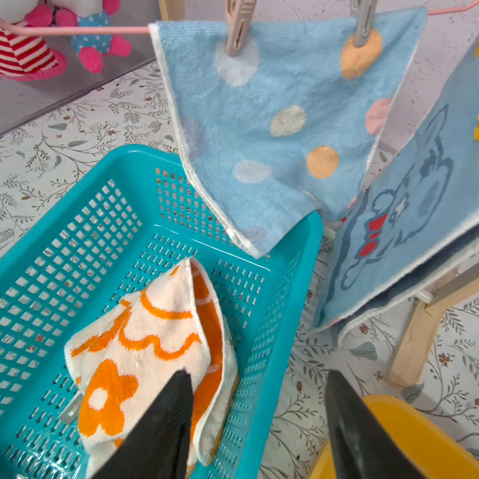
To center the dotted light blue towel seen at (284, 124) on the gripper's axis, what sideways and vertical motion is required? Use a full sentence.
In the tool frame, pointing the fingers straight at the dotted light blue towel seen at (284, 124) calls for a shift of 2.7cm to the right and 5.6cm up.
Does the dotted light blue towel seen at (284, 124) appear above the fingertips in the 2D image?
Yes.
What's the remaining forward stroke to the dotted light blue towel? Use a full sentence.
Ignoring sideways offset, the dotted light blue towel is ahead of the fingertips along the gripper's pointing direction by 26.5cm.
